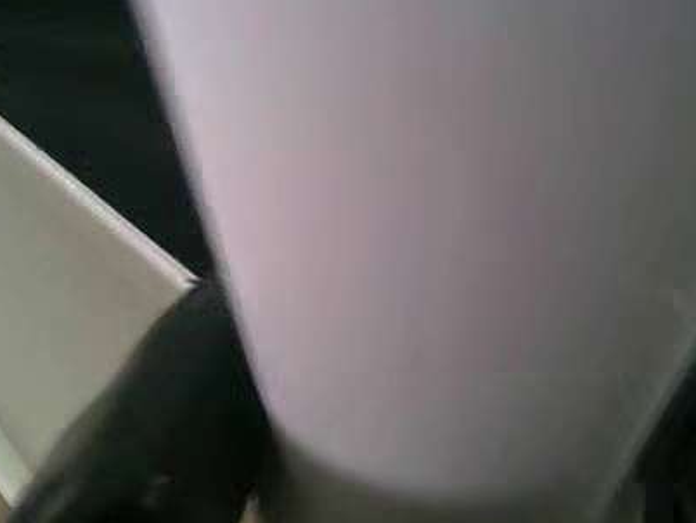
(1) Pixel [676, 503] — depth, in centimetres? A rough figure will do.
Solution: 6 cm
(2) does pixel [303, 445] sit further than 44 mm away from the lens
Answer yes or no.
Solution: yes
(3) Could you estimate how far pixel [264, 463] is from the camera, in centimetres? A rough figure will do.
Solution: 7 cm
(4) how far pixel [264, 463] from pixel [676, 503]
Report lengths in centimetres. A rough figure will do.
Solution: 4 cm
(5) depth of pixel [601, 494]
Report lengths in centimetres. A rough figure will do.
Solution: 6 cm
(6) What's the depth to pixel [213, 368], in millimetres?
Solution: 64 mm
